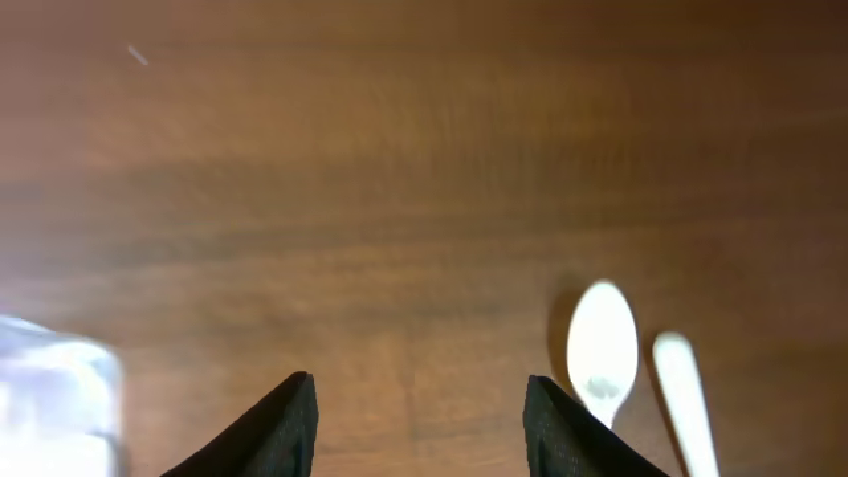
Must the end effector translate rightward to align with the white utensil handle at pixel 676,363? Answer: yes
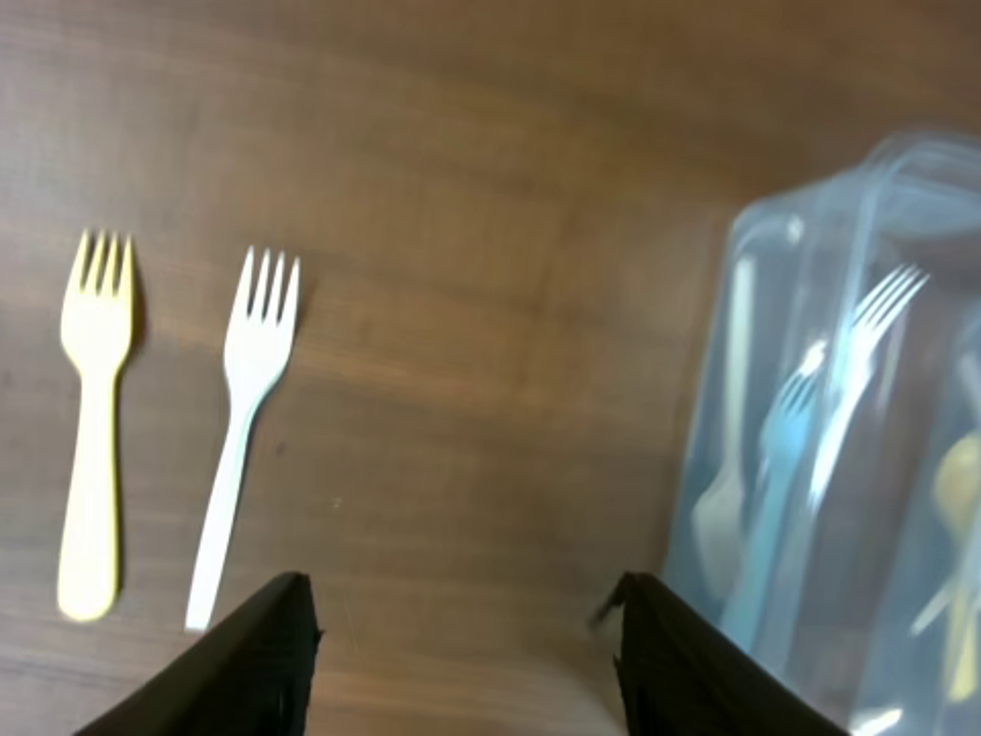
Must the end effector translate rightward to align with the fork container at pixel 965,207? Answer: yes
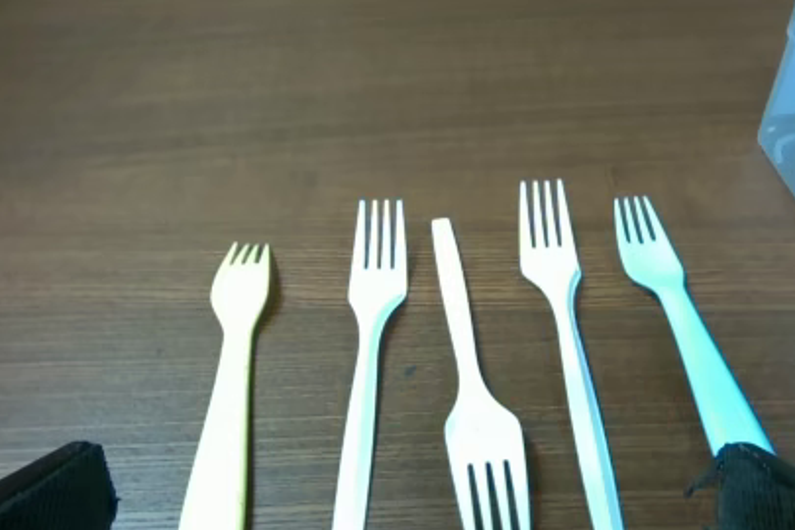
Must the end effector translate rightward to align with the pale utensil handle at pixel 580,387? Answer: yes
